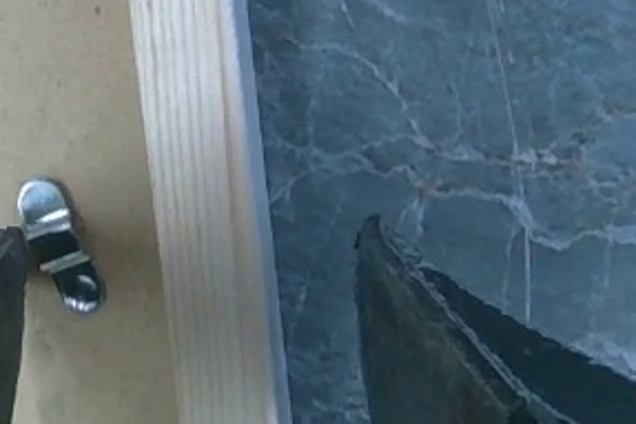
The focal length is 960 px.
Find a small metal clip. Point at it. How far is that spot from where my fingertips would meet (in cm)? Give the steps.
Where the fingertips would meet: pixel (188, 247), depth ≈ 15.0 cm
Small metal clip: pixel (63, 258), depth ≈ 15.5 cm
Ahead = object depth - fingertip depth = 15.5 - 15.0 = 0.5 cm
Right of the fingertips ≈ -2.0 cm
Down from the fingertips ≈ 0.3 cm
Distance = sqrt(ahead^2 + right^2 + down^2) = sqrt(0.5^2 + (-2.0)^2 + 0.3^2) = 2.1 cm
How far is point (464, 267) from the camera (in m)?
0.15
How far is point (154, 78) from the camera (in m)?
0.14
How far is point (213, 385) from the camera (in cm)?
14.8
